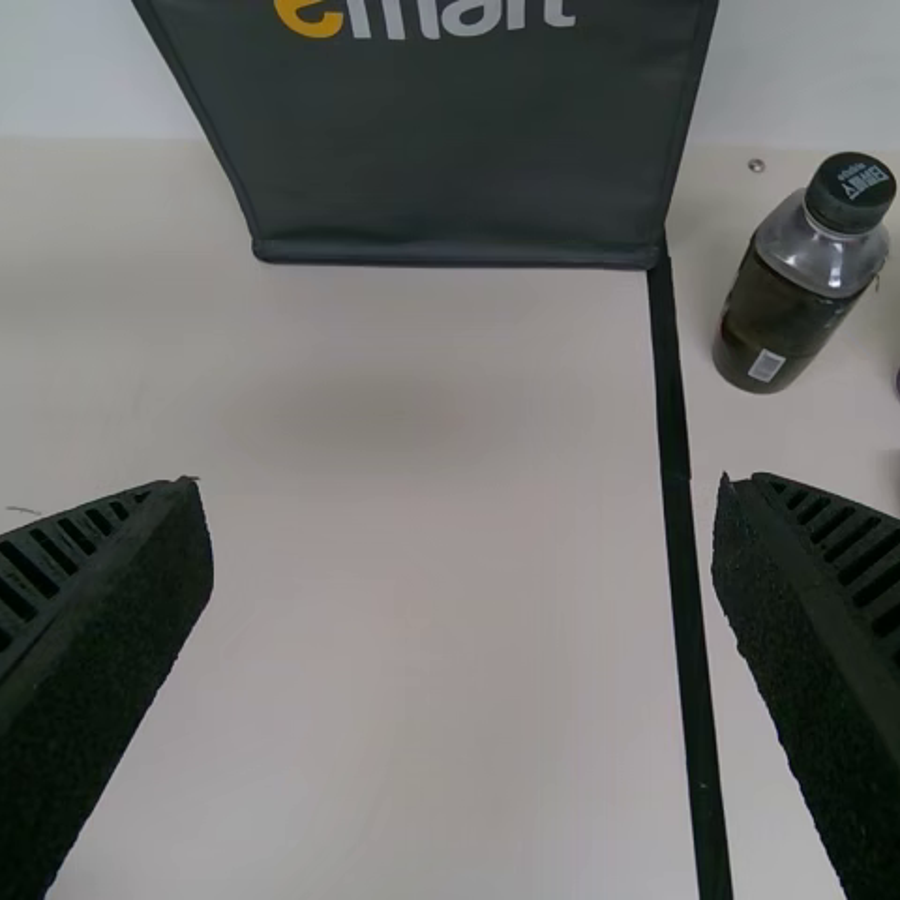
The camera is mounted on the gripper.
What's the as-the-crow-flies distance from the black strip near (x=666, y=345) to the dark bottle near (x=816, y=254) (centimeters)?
14.3
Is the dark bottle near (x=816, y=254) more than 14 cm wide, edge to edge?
No.
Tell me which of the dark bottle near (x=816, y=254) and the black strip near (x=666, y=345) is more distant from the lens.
black strip
